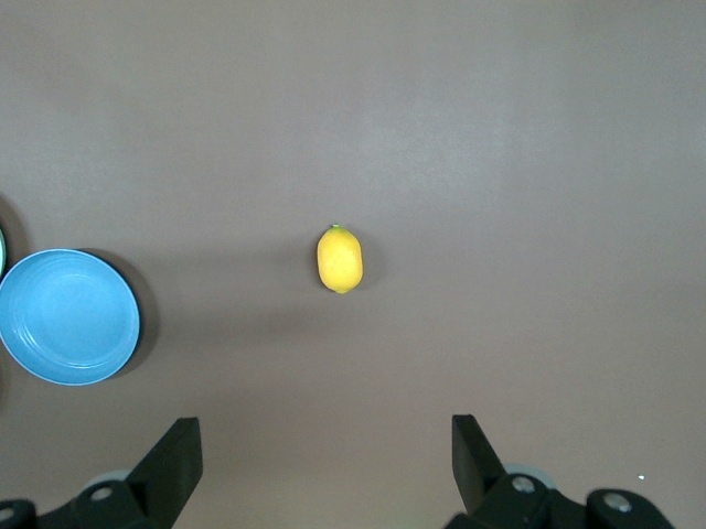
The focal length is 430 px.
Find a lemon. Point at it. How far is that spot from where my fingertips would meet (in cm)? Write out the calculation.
Where the fingertips would meet: at (327, 421), depth ≈ 16.4 cm
Lemon: at (339, 254), depth ≈ 54.5 cm
Ahead = object depth - fingertip depth = 54.5 - 16.4 = 38.1 cm
Right of the fingertips ≈ -1.0 cm
Down from the fingertips ≈ -7.5 cm
Straight-line distance = √(ahead² + right² + down²) = √(38.1² + (-1.0)² + (-7.5)²) = 38.8 cm
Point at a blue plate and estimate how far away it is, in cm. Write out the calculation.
Location: (70, 314)
Opposite edges: (70, 250), (70, 385)
Apparent span = 385 - 250 = 135 px
True span ≈ 19.4 cm
Depth = focal length · true span / apparent span = 430 · 19.4 / 135 = 61.8 cm
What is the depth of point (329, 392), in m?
0.637
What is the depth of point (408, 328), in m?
0.622
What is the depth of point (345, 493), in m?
0.664
